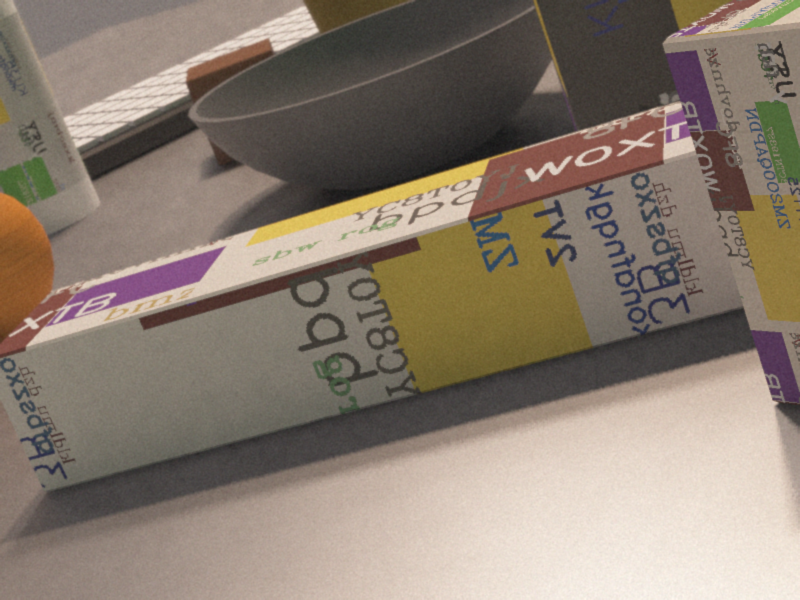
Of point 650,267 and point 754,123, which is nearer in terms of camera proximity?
point 754,123

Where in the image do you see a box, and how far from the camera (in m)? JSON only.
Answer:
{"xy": [371, 301], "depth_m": 0.375}

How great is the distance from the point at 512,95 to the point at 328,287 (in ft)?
0.67

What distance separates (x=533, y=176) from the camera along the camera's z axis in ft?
1.24

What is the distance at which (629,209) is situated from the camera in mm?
357

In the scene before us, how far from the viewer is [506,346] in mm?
374

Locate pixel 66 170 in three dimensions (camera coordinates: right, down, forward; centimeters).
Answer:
(-14.7, -5.7, 71.4)

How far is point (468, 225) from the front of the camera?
1.196 feet

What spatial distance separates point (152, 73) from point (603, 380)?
0.79 m

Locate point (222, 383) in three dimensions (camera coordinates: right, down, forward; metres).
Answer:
(-0.043, 0.020, 0.389)

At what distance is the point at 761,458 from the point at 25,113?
478 mm

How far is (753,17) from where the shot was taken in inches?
11.06

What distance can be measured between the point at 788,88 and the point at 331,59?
1.327ft

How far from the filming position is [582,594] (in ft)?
0.90

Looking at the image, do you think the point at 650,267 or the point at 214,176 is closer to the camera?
the point at 650,267

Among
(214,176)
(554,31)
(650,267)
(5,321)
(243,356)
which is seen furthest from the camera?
(214,176)

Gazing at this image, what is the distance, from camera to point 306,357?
383 mm

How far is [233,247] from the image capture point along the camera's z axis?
16.30 inches
